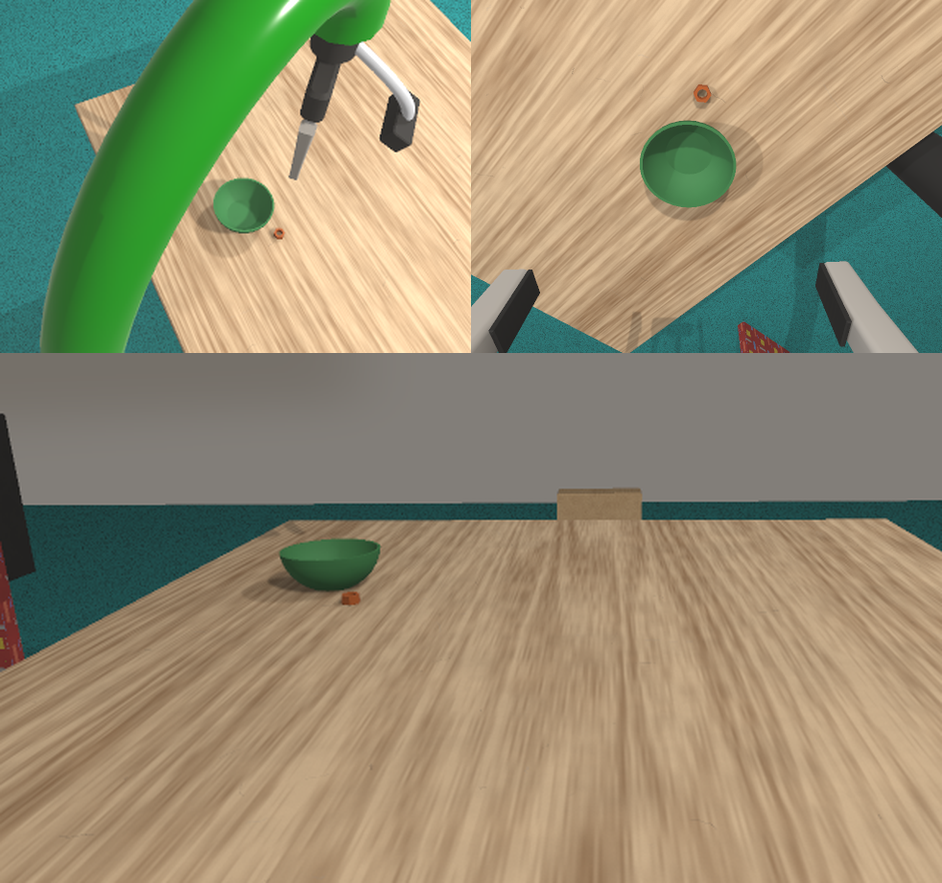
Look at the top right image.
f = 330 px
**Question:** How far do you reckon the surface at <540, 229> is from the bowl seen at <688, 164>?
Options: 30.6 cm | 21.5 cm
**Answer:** 21.5 cm

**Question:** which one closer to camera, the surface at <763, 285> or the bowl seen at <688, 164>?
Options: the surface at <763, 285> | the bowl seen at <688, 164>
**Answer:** the bowl seen at <688, 164>

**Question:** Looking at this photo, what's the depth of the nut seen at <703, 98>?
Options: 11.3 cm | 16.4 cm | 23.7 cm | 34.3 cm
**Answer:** 34.3 cm

